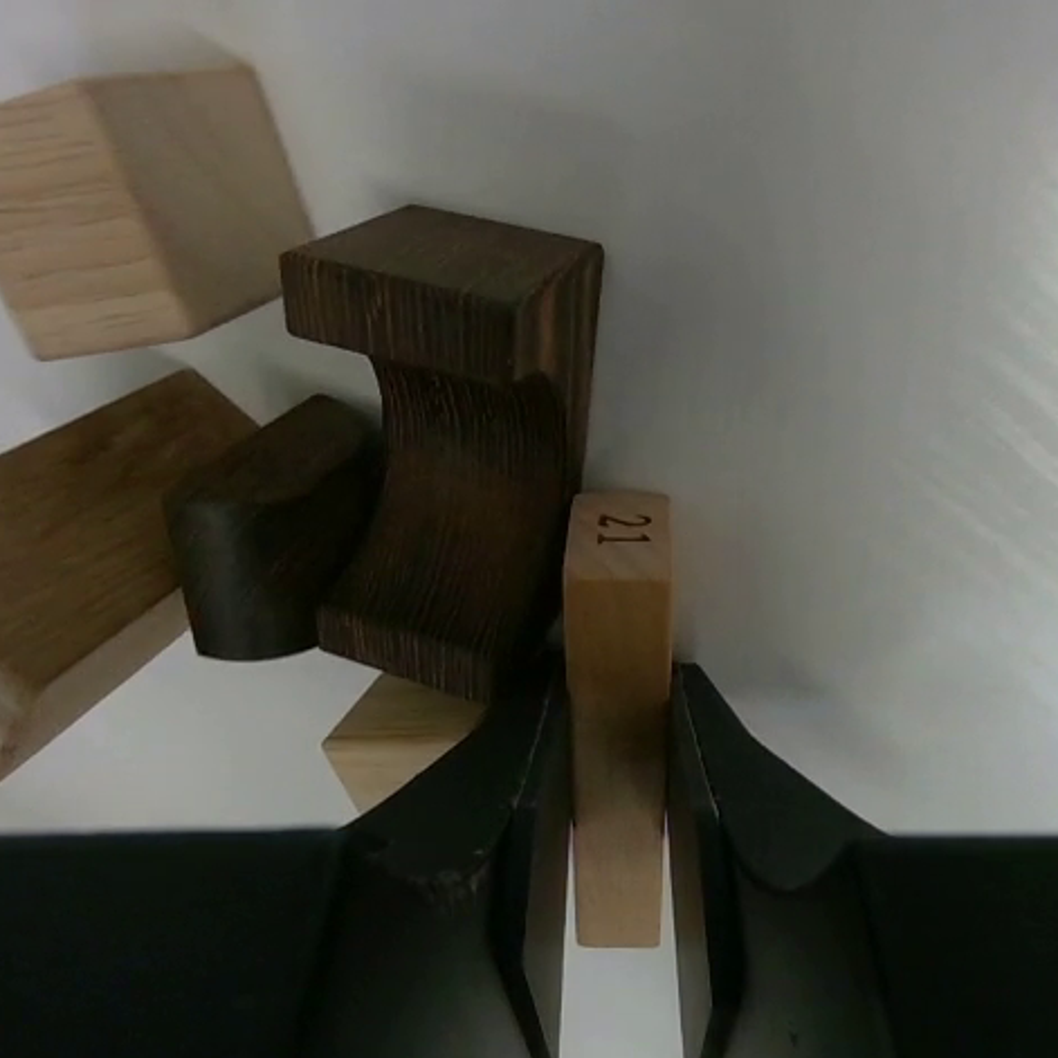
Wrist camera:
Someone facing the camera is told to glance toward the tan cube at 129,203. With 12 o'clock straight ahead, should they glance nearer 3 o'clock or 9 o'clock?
3 o'clock
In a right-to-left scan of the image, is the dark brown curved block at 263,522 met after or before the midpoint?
after
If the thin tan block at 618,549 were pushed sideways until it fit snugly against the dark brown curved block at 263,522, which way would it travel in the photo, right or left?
left
